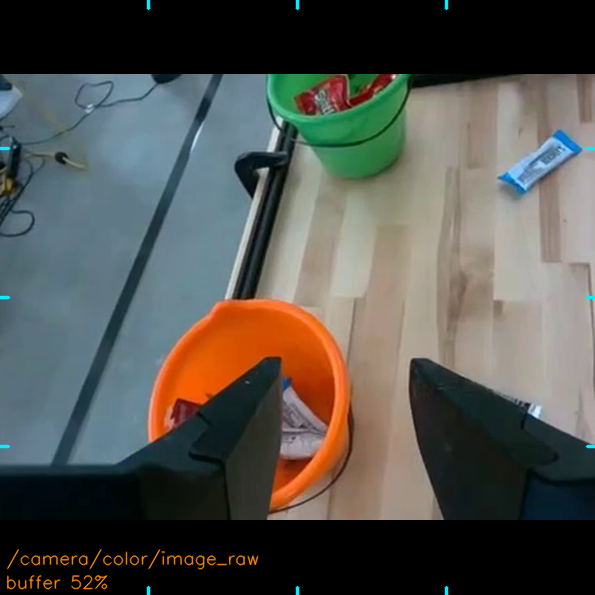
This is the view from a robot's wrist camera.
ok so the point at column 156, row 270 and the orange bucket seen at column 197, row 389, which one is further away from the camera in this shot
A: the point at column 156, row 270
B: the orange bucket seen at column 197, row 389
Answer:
A
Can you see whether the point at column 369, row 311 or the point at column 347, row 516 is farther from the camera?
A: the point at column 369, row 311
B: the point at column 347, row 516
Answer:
A
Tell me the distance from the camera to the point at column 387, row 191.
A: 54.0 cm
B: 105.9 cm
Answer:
A
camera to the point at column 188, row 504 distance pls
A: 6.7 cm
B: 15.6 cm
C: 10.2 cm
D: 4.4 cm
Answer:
D
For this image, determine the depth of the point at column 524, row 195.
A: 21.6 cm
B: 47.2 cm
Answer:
B
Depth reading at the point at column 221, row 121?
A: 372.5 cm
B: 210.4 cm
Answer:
B
